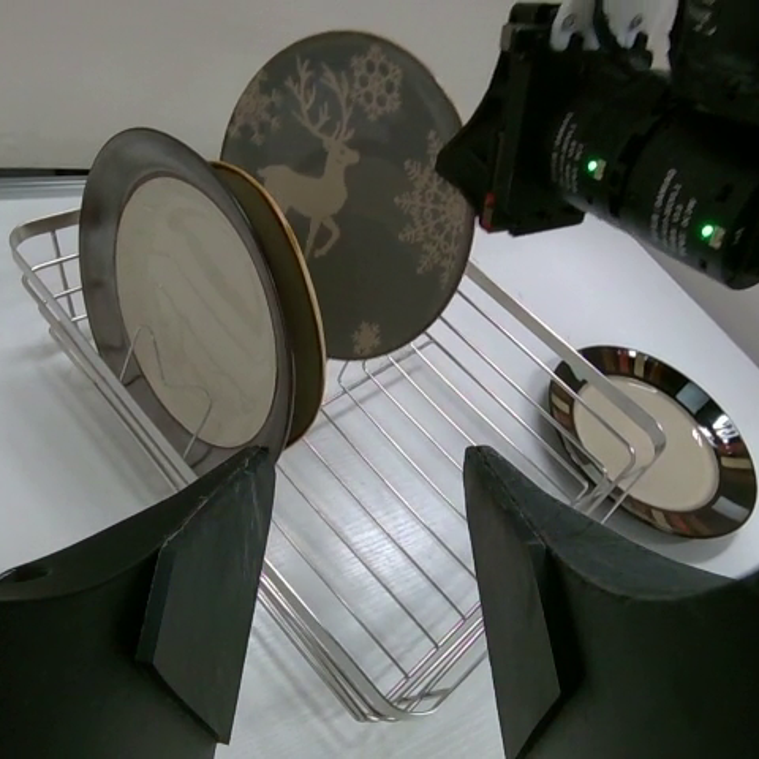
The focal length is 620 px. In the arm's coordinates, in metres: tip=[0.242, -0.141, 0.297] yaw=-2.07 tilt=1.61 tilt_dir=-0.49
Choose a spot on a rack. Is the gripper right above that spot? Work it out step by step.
Rack: pixel (418, 397)
Spot straight below the gripper: (242, 730)
Offset right in the image ≈ 0.116 m
Offset up in the image ≈ 0.280 m
Image right, in the arm's axes = (cos(yaw), sin(yaw)) = (cos(-2.07), sin(-2.07)) = (-0.479, -0.878)
Image up, in the arm's axes = (-sin(yaw), cos(yaw)) = (0.878, -0.479)
Move = offset right · image right + offset up · image up = 0.116 · (-0.479, -0.878) + 0.280 · (0.878, -0.479) = (0.190, -0.236) m
New position = tip + move = (0.242, -0.141) + (0.190, -0.236) = (0.432, -0.377) m
Distance to move = √(0.190² + (-0.236)²) = 0.303 m
Lined up (within 0.02 m)? 0.303 ≥ 0.02, so no
